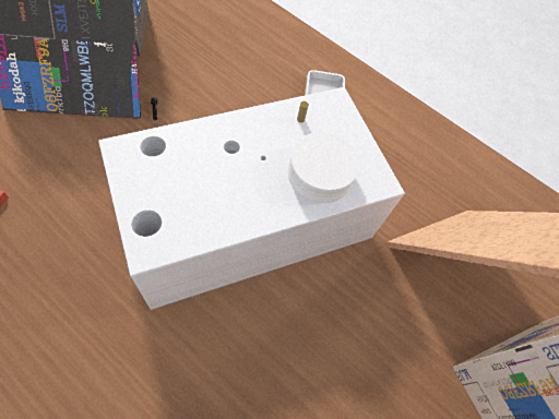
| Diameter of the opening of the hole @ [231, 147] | 11mm |
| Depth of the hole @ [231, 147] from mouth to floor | 11mm |
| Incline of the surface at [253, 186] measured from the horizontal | 0 deg |
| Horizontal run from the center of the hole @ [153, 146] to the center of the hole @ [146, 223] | 55mm |
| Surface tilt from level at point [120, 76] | 55 deg |
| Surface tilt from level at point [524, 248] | 60 deg |
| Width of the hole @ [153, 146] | 16mm |
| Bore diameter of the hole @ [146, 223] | 18mm |
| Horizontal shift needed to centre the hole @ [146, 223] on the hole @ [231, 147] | 75mm |
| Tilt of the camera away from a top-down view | 29 deg |
